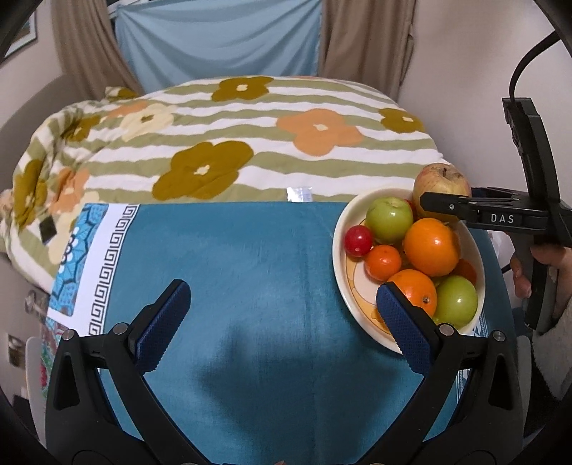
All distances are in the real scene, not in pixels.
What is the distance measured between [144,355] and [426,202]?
0.768ft

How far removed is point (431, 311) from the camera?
147mm

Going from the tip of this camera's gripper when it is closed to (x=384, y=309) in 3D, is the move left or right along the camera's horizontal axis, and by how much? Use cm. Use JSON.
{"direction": "right", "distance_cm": 5.1}

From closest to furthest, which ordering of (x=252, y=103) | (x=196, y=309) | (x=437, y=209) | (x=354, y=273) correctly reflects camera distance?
(x=437, y=209) → (x=196, y=309) → (x=354, y=273) → (x=252, y=103)

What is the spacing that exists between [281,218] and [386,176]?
0.449 m

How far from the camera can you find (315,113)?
2.454 feet

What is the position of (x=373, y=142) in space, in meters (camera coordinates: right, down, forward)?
(0.301, -0.258, 0.673)

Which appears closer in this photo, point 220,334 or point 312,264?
point 220,334

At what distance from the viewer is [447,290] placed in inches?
6.20

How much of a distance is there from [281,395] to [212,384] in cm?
6.2

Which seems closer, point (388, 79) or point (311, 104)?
point (311, 104)

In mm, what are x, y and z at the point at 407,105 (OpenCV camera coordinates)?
(727, -670, 1028)

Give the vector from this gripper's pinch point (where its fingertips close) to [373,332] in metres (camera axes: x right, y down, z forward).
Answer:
(0.072, 0.057, 0.021)

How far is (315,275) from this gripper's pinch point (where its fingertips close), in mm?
95

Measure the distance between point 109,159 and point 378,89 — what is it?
152.9cm

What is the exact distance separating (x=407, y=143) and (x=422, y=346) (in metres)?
0.783

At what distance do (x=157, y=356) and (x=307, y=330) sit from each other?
14.8 centimetres

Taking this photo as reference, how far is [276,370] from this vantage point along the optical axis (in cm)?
16.1

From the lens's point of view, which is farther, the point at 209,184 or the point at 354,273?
the point at 209,184

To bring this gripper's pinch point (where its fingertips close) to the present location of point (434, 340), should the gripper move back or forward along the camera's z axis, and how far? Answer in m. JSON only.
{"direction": "back", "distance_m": 0.073}

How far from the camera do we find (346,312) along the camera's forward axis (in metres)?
0.194

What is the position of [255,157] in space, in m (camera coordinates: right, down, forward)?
(-0.082, -0.174, 0.598)

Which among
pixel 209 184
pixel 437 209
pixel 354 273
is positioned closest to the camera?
pixel 437 209

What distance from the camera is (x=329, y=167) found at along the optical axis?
0.600m

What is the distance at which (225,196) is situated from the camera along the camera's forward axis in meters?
0.500

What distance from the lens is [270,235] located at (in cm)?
24.6

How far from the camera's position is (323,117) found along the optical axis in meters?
0.738
